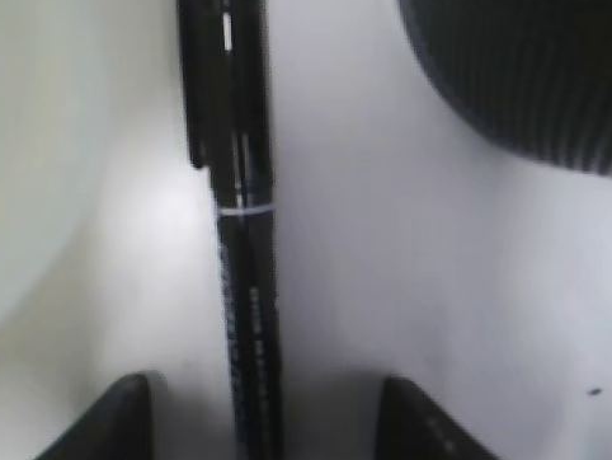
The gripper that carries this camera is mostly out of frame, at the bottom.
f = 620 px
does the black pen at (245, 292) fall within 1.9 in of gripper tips yes
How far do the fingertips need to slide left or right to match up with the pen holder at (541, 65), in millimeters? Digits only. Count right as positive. +33
